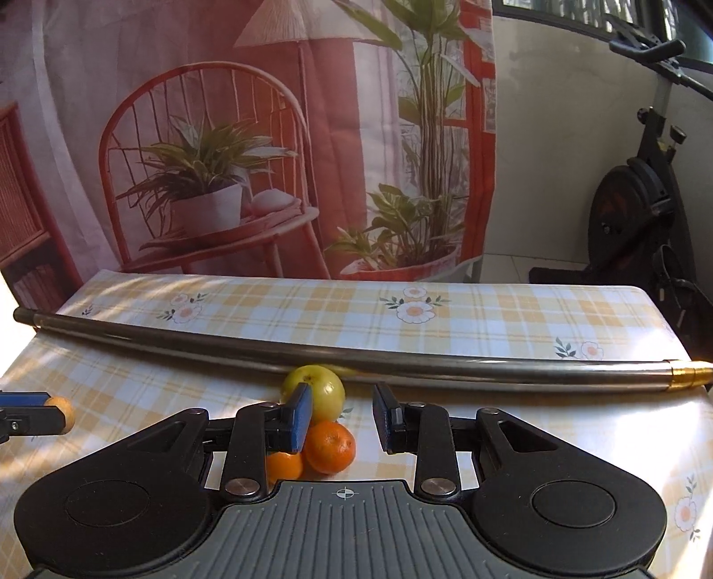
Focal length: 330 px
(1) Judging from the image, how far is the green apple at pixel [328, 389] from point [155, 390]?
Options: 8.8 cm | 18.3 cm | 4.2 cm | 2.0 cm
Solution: 18.3 cm
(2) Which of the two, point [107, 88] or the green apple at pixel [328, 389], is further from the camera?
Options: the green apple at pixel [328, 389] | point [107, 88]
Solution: point [107, 88]
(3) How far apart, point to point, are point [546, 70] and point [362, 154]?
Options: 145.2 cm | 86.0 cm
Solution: 86.0 cm
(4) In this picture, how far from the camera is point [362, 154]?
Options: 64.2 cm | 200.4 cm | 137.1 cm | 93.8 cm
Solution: 64.2 cm
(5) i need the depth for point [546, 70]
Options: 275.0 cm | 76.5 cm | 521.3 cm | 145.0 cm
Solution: 76.5 cm
